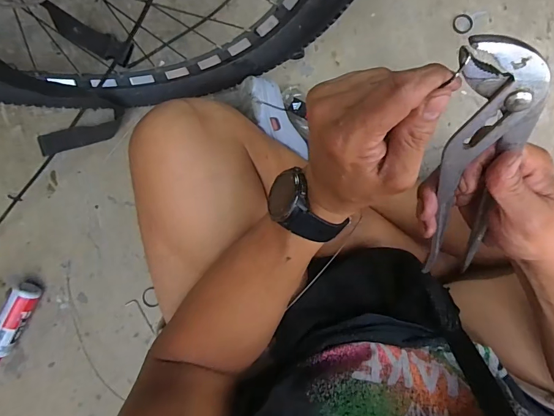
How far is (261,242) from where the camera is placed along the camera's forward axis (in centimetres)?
32.7

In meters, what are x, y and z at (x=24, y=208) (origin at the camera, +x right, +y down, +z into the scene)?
(-0.430, -0.001, 0.639)

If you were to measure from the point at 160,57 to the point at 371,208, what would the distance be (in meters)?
0.444

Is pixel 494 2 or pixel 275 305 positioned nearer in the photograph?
pixel 275 305

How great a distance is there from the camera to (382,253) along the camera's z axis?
1.468 ft

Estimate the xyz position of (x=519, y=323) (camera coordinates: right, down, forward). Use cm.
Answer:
(28.9, 13.7, 42.9)

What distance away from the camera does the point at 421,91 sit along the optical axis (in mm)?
198

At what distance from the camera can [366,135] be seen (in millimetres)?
212

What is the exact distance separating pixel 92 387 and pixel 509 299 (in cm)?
66.5

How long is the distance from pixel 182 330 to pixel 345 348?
0.171 metres

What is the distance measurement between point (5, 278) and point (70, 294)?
12.2cm

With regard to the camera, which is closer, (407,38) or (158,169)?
(158,169)

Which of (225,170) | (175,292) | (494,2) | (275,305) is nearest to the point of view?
(275,305)

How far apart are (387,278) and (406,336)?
2.69 inches

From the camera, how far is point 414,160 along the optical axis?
22.7 cm

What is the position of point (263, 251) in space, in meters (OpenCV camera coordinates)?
(-0.011, 0.038, 0.325)

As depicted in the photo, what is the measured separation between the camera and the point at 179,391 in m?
0.312

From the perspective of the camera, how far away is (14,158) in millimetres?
647

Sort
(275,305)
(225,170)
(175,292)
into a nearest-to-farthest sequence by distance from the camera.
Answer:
1. (275,305)
2. (225,170)
3. (175,292)

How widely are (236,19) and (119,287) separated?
1.669ft

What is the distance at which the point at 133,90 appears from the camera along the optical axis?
22.74 inches

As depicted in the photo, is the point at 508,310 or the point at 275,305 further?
the point at 508,310

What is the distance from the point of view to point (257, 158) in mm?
408
